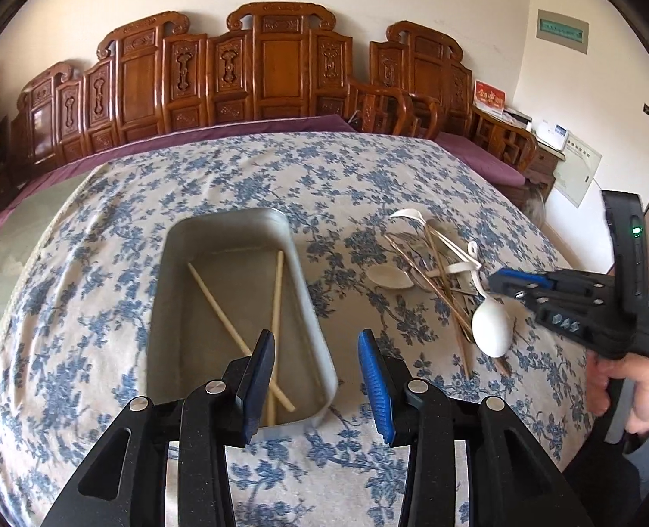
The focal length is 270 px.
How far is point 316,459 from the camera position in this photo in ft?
0.50

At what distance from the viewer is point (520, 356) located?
0.726ft

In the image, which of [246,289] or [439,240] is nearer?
[246,289]

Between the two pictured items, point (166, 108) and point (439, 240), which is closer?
point (439, 240)

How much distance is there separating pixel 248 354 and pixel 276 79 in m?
1.27

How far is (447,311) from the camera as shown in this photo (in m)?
0.26

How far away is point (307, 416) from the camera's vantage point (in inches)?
6.97

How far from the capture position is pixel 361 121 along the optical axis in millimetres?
1037

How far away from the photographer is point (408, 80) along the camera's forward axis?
1.15 metres

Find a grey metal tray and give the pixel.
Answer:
(302, 289)

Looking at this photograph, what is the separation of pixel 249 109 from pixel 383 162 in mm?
888

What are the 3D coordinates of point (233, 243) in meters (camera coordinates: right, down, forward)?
(-0.101, -0.023, 0.284)

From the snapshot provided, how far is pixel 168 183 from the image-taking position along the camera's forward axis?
407 millimetres

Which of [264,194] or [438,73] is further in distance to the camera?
[438,73]

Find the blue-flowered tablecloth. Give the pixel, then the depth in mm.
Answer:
(103, 322), 202 mm

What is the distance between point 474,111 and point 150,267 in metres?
1.78

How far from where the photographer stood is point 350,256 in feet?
1.01

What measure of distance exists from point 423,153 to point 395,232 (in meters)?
0.41

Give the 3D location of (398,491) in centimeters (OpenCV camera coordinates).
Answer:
(5.6, 16.6, 13.5)
